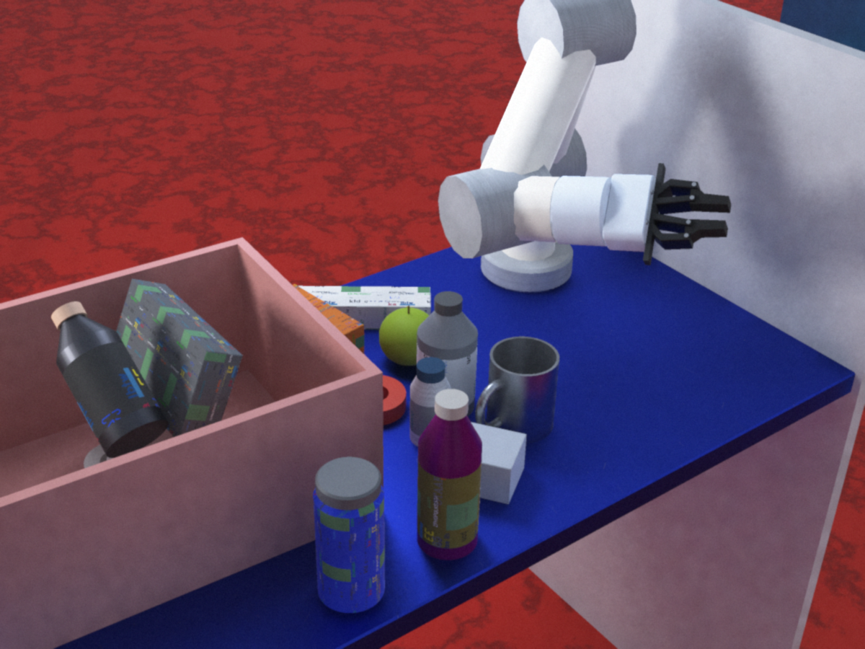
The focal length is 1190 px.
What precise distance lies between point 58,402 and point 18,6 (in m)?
3.907

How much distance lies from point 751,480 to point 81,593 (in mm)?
939

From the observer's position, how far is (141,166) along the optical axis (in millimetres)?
3529

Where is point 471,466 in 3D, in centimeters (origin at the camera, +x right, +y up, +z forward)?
(3.5, -12.9, 108.3)

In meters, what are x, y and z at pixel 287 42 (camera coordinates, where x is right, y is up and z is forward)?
(-0.536, 1.044, 4.424)

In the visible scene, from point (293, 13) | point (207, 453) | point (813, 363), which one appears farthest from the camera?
point (293, 13)

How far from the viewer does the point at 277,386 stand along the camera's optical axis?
4.323 feet

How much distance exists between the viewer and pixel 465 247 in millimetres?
1296

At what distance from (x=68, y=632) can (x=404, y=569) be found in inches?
12.04

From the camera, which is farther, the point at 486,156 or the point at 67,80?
the point at 67,80

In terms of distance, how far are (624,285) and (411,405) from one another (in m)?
0.434

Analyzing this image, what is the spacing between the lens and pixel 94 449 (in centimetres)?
123.1

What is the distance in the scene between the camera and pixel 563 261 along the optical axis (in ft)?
5.076

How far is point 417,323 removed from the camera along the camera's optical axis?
1.371 metres

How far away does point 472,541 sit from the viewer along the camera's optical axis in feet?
3.738

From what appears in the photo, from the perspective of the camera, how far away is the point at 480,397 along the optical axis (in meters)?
1.239

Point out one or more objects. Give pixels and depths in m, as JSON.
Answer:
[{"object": "box", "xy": [178, 356], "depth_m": 1.114}, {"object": "bottle", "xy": [448, 479], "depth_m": 1.082}]

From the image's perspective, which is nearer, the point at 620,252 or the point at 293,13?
the point at 620,252
